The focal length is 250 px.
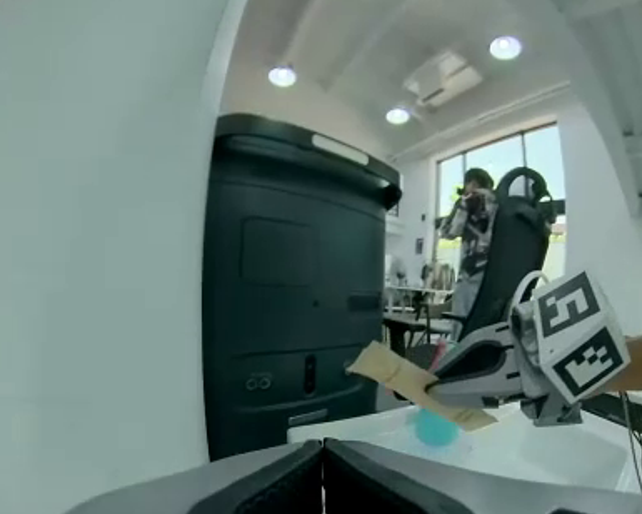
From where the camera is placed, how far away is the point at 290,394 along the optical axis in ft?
1.540

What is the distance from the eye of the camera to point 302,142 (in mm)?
444

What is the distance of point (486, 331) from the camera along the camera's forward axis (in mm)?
250

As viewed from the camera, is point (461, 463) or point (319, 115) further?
point (319, 115)

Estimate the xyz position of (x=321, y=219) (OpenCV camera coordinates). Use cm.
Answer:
(0.0, -7.8, 52.8)

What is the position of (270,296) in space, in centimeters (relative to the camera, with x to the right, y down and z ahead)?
(-9.4, 7.2, 46.3)

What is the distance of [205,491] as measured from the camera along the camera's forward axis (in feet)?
0.151

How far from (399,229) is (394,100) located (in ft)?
10.117

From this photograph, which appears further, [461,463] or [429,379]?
[461,463]

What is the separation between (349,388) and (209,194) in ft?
1.710

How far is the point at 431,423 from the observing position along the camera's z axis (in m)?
0.370

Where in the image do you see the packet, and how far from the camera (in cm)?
[414,381], 23.7 cm

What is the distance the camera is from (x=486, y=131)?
4.875 m

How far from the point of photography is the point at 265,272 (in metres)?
0.460

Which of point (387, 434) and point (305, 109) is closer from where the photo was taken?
point (387, 434)

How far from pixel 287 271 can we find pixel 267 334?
12.8cm

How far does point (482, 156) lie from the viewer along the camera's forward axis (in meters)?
5.265

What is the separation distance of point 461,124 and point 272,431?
6.349m
